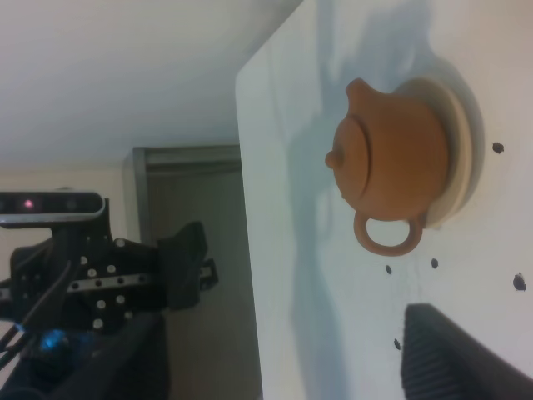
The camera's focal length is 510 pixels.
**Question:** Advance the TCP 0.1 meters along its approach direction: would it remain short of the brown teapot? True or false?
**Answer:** True.

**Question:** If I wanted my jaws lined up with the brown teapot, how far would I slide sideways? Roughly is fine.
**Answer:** The left/right gap between the gripper fingers and the brown teapot measures 0.08 meters to the right.

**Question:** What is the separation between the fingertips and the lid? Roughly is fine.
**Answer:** Straight-line range from the fingertips to the lid: 0.22 meters.

